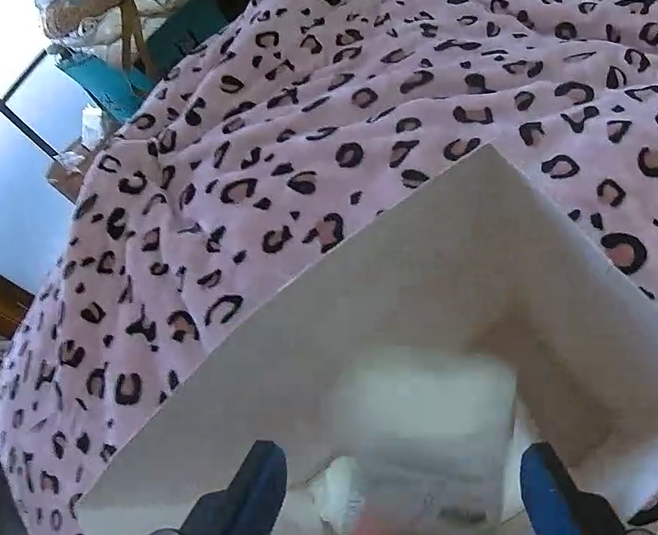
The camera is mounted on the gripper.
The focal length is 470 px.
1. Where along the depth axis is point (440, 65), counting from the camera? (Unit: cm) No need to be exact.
Looks like 47 centimeters.
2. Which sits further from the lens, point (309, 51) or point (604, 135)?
Point (309, 51) is the more distant one.
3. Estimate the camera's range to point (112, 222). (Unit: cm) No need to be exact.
Maybe 51 centimeters.
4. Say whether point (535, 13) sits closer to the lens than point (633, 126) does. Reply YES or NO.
NO
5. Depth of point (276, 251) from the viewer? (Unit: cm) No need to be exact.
Maybe 40 centimeters.
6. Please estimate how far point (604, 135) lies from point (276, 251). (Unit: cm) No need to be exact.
roughly 30 centimeters
